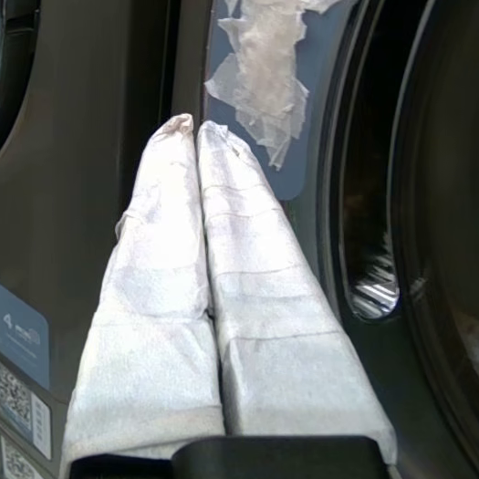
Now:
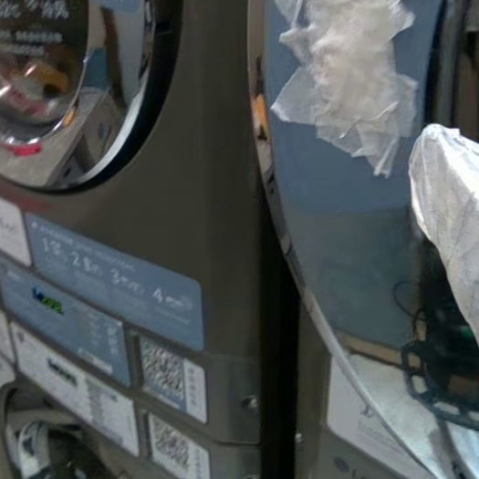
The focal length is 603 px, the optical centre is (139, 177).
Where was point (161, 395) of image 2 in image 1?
[10, 419]
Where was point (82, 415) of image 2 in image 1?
out of view
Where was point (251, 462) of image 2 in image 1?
out of view
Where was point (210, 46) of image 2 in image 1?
[69, 59]
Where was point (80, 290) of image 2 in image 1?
out of view
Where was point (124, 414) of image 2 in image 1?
out of view
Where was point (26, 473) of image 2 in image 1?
out of view
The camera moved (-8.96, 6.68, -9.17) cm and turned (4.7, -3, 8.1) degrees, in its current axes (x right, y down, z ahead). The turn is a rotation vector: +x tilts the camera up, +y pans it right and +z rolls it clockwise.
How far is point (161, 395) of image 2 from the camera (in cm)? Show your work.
Match in image 1: (10, 419)
Lens distortion: small
Without the rotation = (10, 419) rotated by (-4.7, 3, -8.1) degrees = (78, 490)
Parallax in y = 490 − 395 = 95 px
Pixels from centre = 490 − 177 = 313 px
Depth = (focal length × move down − pixels from centre × move ahead) ÷ parallax = (603 × 6.68 − 313 × (-9.17)) ÷ 95 = (4028.04 − (-2870.21)) ÷ 95 = 6898.25 ÷ 95 = 72.6 cm
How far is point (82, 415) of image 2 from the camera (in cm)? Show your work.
Match in image 1: out of view, so can't triangulate
Depth by eye ≈ 88.0 cm
